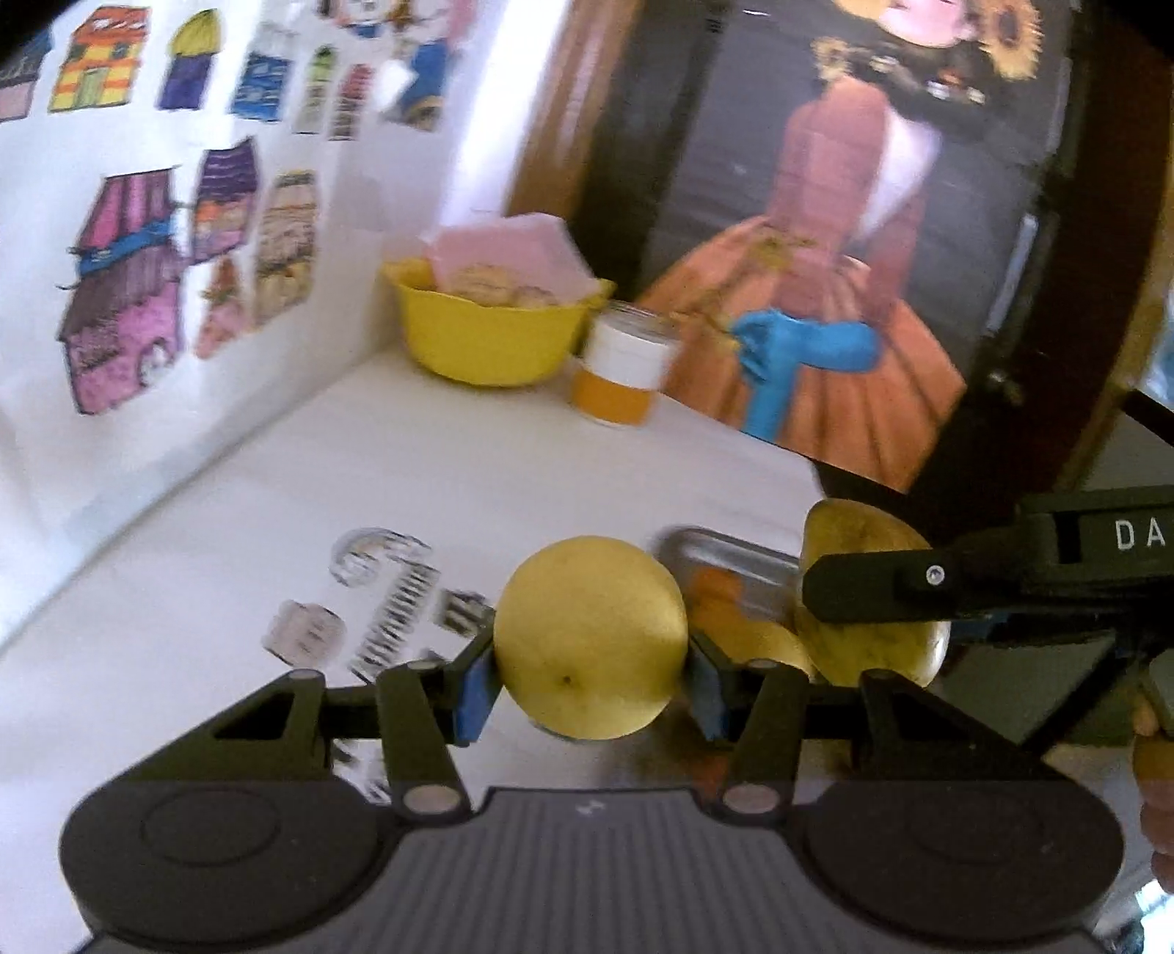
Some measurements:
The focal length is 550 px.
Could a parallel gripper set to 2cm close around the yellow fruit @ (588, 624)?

No.

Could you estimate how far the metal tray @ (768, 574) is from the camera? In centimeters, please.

~36.6cm.

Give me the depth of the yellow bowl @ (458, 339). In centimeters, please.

~43.6cm.

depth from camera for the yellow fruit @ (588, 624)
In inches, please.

~4.9in.

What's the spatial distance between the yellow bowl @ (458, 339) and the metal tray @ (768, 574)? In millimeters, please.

~310mm.

